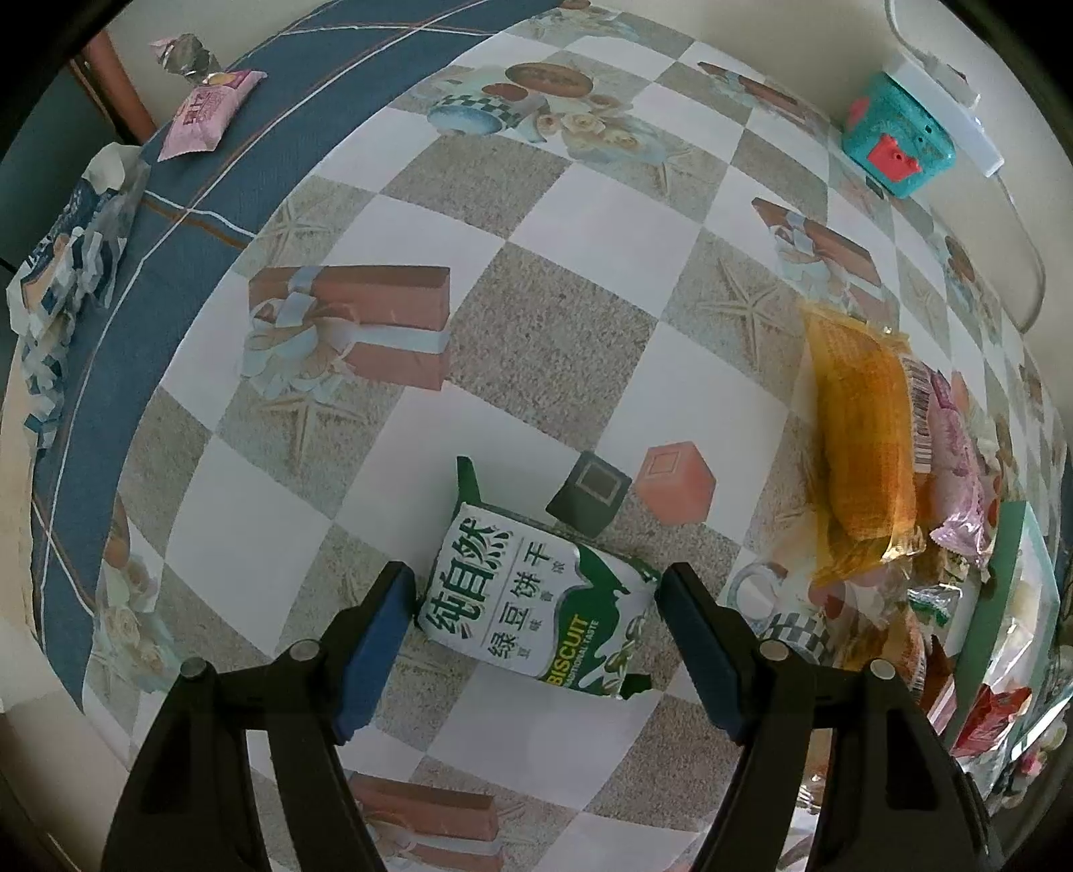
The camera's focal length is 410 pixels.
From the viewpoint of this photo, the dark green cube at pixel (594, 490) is 13.6 cm away.
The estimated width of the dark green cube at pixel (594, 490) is 2.0 cm.
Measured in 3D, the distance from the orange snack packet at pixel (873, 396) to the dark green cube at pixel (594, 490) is 11.2 cm.
